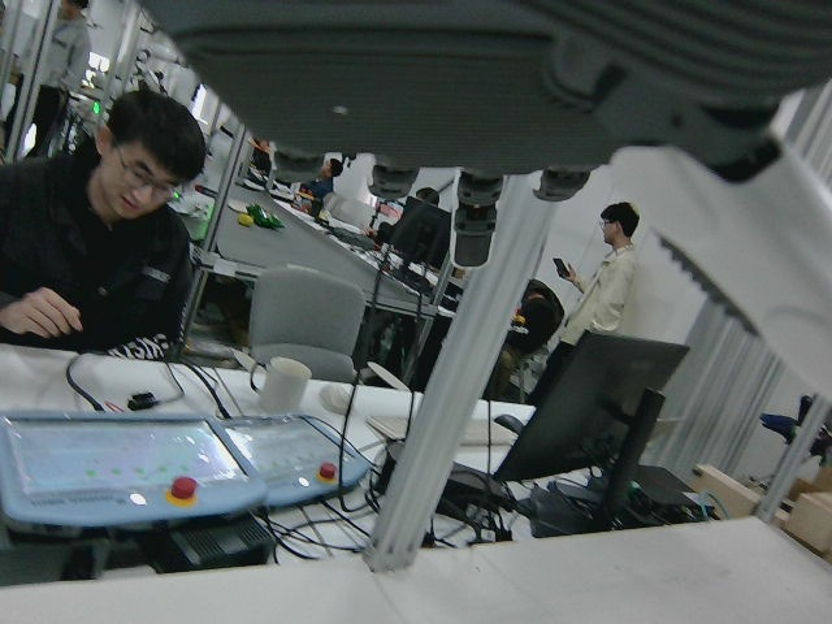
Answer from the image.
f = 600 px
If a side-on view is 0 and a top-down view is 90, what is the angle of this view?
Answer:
5 degrees
